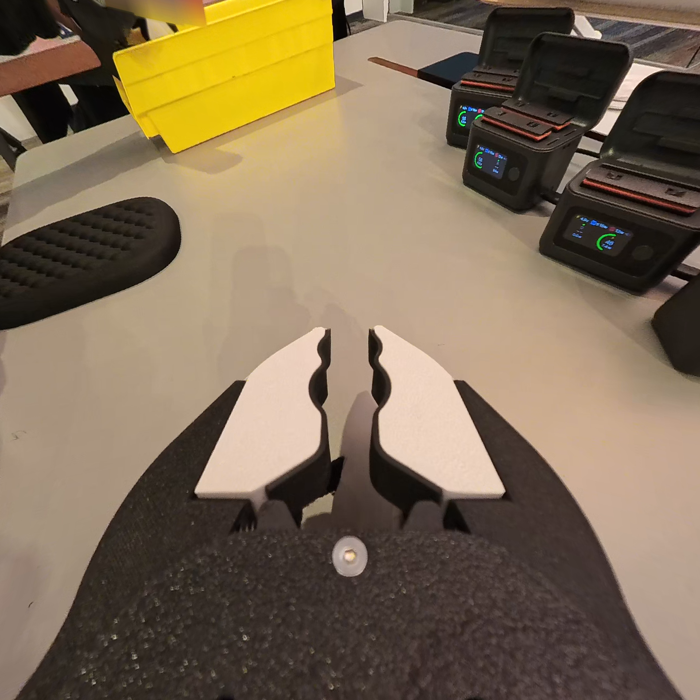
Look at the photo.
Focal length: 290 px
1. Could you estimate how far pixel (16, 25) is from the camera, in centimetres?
31.0 centimetres
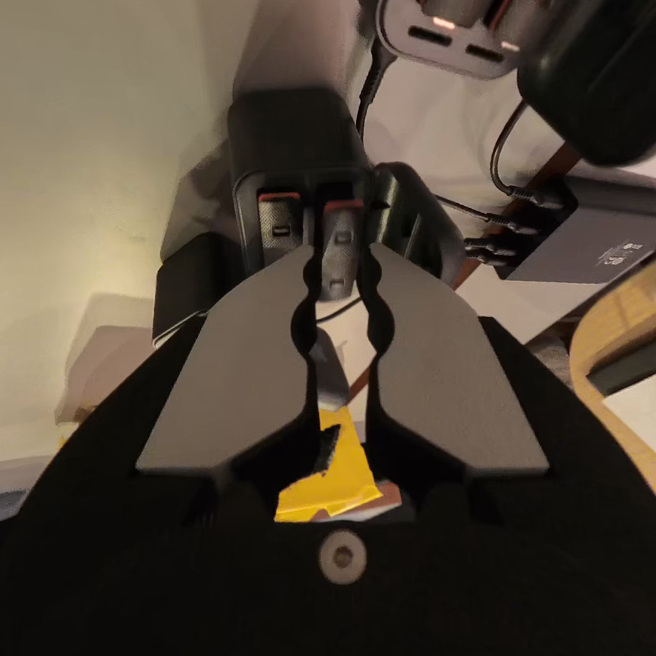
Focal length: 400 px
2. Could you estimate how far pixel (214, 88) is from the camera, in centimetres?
14.0 centimetres
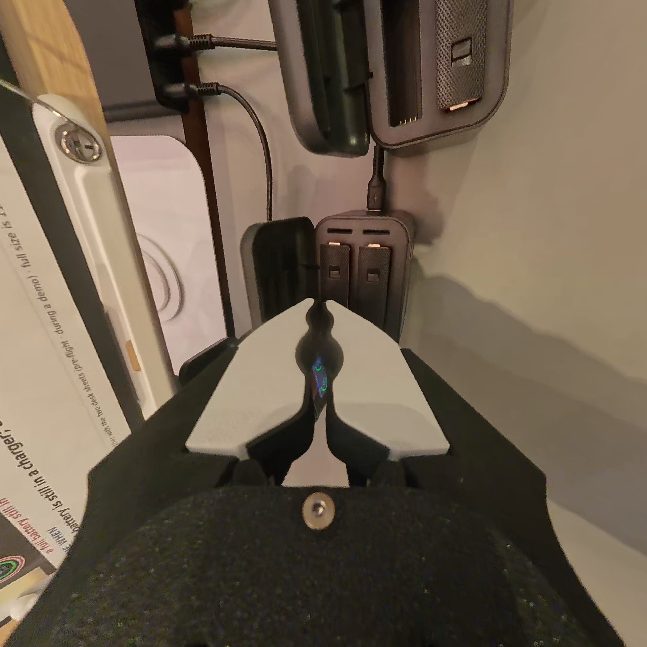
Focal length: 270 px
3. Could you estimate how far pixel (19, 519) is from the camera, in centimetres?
13.3 centimetres
